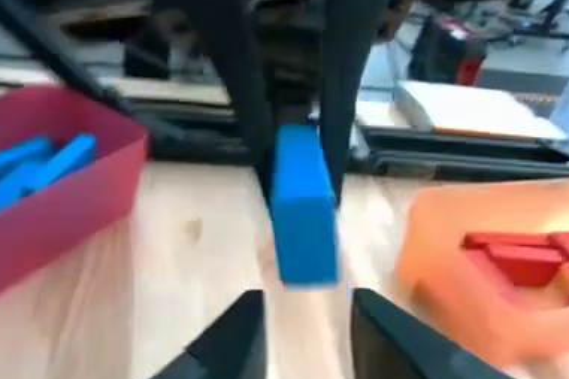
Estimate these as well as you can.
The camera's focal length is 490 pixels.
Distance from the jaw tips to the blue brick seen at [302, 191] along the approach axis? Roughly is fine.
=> approximately 0.01 m
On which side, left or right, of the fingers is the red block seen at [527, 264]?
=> right
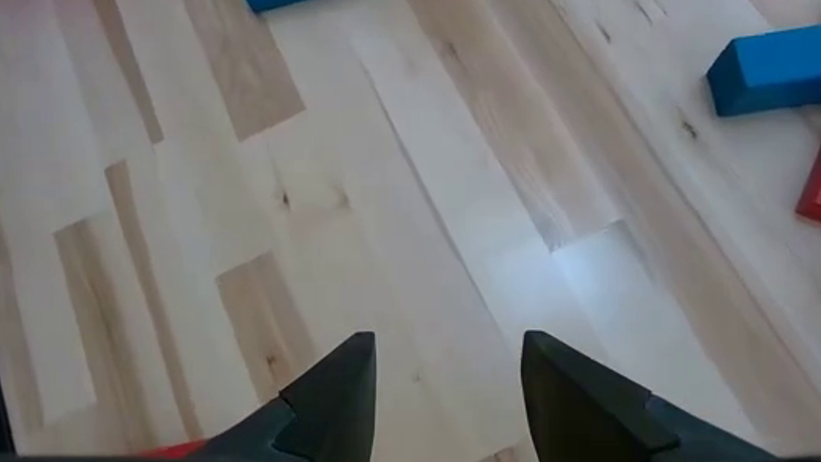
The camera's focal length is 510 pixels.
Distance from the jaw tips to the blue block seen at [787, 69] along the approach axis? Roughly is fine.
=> approximately 0.17 m
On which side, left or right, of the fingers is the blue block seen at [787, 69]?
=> right
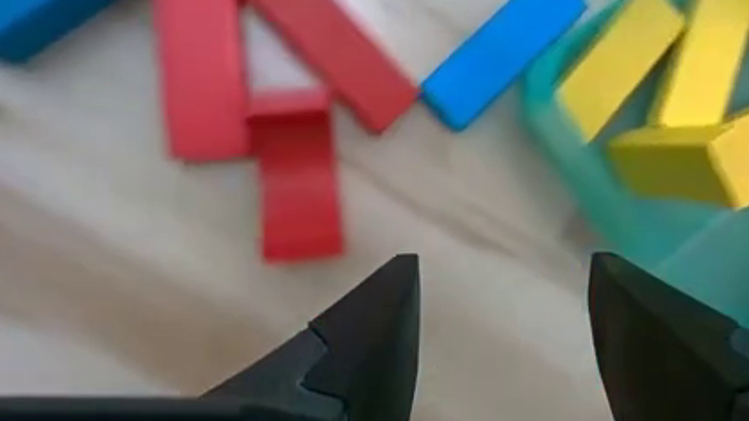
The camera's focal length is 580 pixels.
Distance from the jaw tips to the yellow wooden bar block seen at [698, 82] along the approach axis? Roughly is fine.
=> approximately 0.14 m
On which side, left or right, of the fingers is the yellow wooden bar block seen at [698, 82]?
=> right
